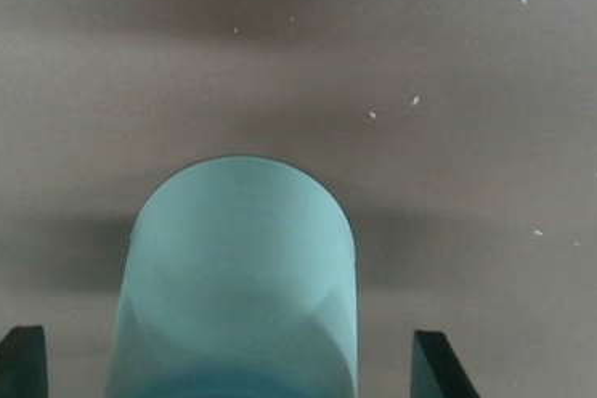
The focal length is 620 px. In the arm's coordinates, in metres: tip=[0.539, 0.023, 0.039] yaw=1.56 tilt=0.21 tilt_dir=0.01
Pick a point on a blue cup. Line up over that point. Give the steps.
Blue cup: pixel (235, 365)
Where the gripper would land: (235, 345)
Offset right in the picture ≈ 0.003 m
Offset up in the picture ≈ 0.026 m (as if seen from straight overhead; perspective puts the point's pixel below the landing spot)
Picture right, in the arm's axes = (cos(yaw), sin(yaw)) = (cos(1.56), sin(1.56)) = (0.011, 1.000)
Picture up, in the arm's axes = (-sin(yaw), cos(yaw)) = (-1.000, 0.011)
Move = offset right × picture right + offset up × picture up = 0.003 × (0.011, 1.000) + 0.026 × (-1.000, 0.011) = (-0.026, 0.003) m
Target = tip + move = (0.539, 0.023) + (-0.026, 0.003) = (0.513, 0.026) m
Length of the move = √((-0.026)² + 0.003²) = 0.026 m
Lined up to begin with (within 0.02 m)? 0.026 ≥ 0.02, so no
